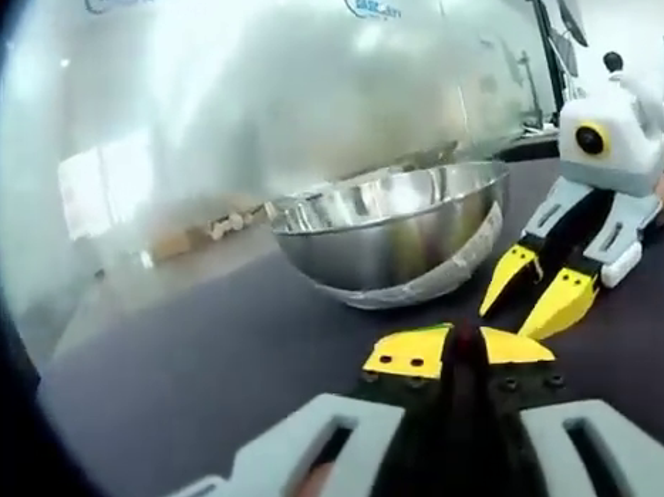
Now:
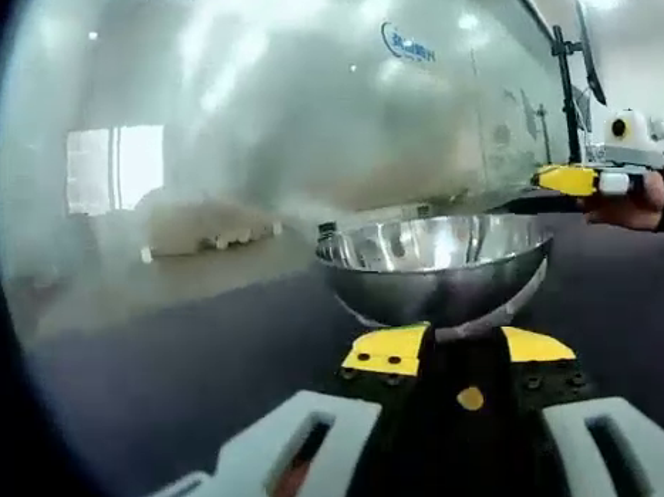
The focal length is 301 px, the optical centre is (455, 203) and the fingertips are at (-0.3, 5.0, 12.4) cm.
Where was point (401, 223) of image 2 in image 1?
[363, 184]
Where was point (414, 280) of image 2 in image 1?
[364, 235]
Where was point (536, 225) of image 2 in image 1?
[494, 166]
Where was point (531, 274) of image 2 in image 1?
[481, 220]
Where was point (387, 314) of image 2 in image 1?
[343, 277]
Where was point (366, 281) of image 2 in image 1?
[317, 243]
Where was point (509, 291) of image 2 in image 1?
[460, 241]
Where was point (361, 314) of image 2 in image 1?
[315, 279]
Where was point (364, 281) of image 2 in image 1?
[315, 243]
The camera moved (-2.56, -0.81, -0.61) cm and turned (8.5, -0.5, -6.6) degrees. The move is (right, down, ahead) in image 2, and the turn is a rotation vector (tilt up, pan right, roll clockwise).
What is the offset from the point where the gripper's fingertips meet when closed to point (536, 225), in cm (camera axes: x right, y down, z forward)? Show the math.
In image 1: (494, 166)
Lens distortion: too large to triangulate
Depth by eye ~ 28.9 cm
Right of the camera ~ 8.0 cm
Down from the camera ~ 2.2 cm
From the fingertips = (right, down, depth) - fingertips = (8.0, 2.2, 28.9) - (-0.3, 5.0, 12.4) = (8.3, -2.8, 16.5) cm
Would closing now pinch that exact spot? no
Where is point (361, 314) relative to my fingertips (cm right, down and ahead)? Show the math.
In image 1: (315, 279)
Lens distortion: too large to triangulate
Depth by eye ~ 19.2 cm
Right of the camera ~ -6.5 cm
Down from the camera ~ 7.8 cm
From the fingertips = (right, down, depth) - fingertips = (-6.5, 7.8, 19.2) - (-0.3, 5.0, 12.4) = (-6.2, 2.8, 6.8) cm
Would closing now pinch that exact spot? no
